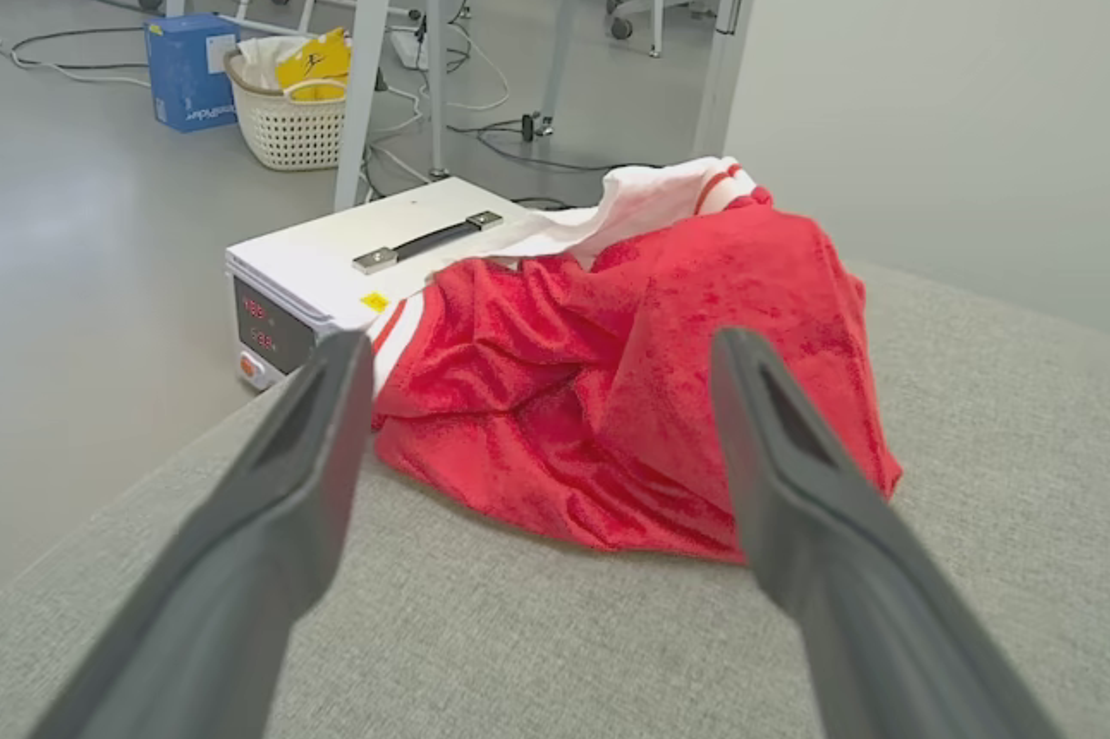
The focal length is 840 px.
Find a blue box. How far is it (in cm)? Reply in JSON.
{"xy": [188, 71], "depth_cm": 157.8}
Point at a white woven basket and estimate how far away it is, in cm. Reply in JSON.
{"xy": [292, 129], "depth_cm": 147.6}
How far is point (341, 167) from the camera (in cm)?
123.1
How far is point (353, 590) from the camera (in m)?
0.277
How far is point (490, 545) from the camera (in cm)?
29.2
